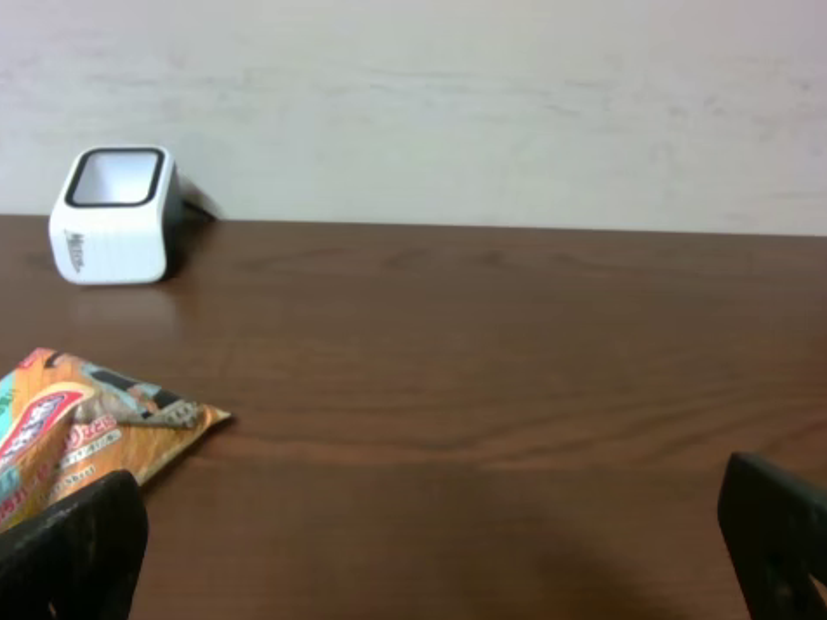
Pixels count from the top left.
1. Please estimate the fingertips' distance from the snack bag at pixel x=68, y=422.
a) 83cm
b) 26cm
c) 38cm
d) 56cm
b) 26cm
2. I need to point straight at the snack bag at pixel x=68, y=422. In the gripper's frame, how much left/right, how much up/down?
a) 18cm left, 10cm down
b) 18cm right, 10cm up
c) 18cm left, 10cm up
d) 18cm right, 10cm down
a) 18cm left, 10cm down
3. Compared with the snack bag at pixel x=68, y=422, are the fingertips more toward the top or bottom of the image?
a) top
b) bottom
b) bottom
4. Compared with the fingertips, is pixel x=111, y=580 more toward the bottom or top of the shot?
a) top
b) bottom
b) bottom
